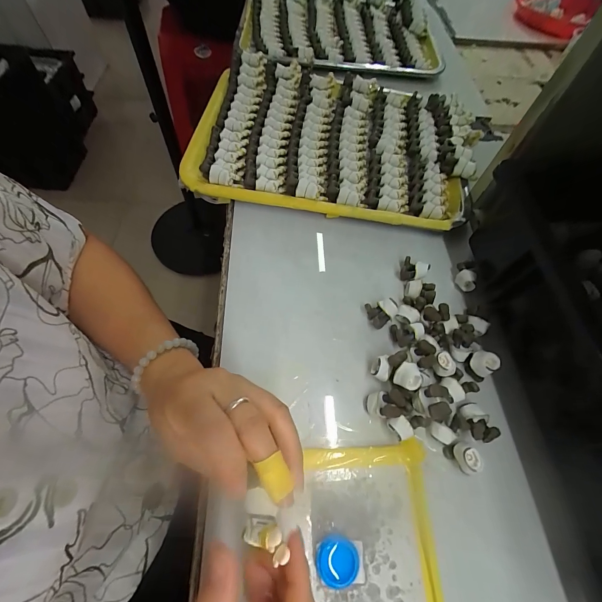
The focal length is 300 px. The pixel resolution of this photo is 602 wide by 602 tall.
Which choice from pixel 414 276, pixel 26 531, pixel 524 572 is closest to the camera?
pixel 26 531

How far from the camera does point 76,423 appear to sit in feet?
0.64

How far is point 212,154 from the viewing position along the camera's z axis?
37.8 centimetres

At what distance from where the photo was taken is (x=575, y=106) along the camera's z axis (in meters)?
0.26

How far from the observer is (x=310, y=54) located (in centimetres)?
50.2

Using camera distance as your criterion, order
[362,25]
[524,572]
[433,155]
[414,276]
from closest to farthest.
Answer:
1. [524,572]
2. [414,276]
3. [433,155]
4. [362,25]

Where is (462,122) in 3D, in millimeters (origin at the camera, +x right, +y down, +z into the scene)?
(216, -239, 407)

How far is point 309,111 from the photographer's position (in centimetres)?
41.7

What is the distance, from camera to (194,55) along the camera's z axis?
1.23m

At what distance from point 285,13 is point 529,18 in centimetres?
49.4

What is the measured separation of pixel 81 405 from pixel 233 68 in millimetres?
487

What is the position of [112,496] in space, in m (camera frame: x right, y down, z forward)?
(-0.156, 0.161, 0.251)

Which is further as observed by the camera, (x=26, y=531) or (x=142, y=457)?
(x=142, y=457)

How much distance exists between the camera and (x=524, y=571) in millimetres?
222

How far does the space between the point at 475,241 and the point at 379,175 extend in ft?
0.44

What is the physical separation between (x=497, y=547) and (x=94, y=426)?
0.31 metres

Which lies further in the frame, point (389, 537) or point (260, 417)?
point (389, 537)

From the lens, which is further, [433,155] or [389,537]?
[433,155]

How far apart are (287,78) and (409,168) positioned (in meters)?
0.23

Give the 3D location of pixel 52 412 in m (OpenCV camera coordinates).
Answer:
(-0.150, 0.067, 0.183)

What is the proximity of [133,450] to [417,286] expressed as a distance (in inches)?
12.32

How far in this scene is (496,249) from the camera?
326 mm

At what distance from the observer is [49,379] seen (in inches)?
7.32
